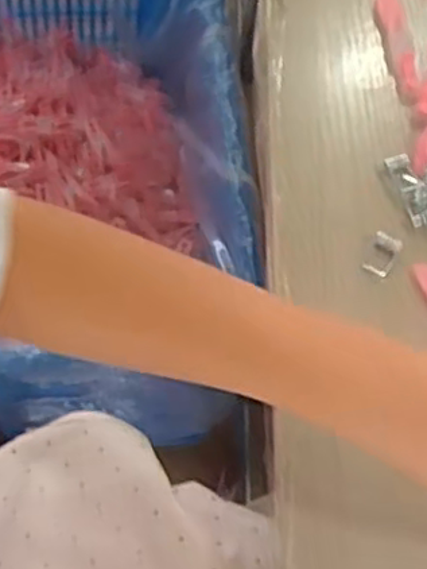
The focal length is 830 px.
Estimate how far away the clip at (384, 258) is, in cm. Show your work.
Endpoints: (391, 235), (371, 276)
Actual size ≈ 2.4 cm
Size in the image = √((391 − 371)² + (276 − 235)²) = 46 px
Distance from the camera = focal length × actual size / size in the image = 830 × 2.4 / 46 = 43.3 cm
